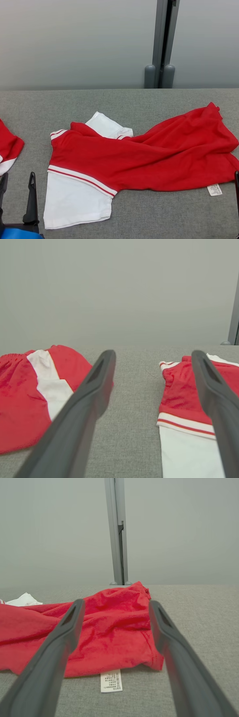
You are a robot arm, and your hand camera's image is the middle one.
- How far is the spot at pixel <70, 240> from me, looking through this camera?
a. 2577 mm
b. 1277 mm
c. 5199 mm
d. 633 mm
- d. 633 mm
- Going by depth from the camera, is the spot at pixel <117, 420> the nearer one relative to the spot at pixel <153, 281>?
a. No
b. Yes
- b. Yes
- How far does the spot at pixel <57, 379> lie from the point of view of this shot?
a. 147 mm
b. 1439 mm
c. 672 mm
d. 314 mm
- d. 314 mm
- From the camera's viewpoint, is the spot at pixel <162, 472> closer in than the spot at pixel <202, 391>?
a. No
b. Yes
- a. No
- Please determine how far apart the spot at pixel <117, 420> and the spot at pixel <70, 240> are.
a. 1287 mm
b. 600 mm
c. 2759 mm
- b. 600 mm
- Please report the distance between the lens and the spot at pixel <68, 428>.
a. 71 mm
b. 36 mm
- a. 71 mm
